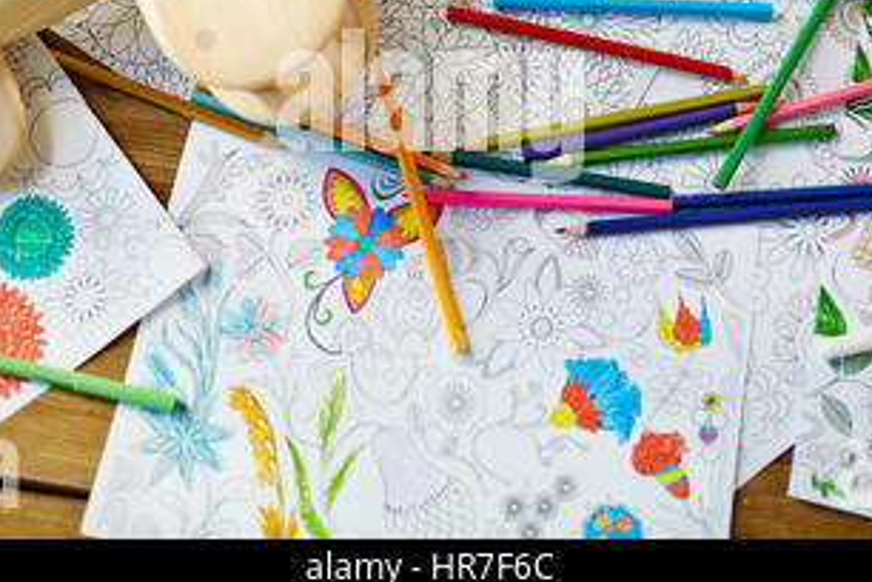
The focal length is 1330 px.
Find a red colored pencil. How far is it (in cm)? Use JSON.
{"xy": [594, 44], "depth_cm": 73.5}
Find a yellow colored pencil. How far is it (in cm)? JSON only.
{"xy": [423, 218], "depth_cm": 69.9}
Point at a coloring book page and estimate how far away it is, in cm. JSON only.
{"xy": [391, 378], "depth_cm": 68.8}
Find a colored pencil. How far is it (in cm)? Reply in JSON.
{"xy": [725, 215], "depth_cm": 71.0}
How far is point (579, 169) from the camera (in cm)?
71.8
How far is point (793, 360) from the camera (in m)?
0.697
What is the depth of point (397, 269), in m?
0.703
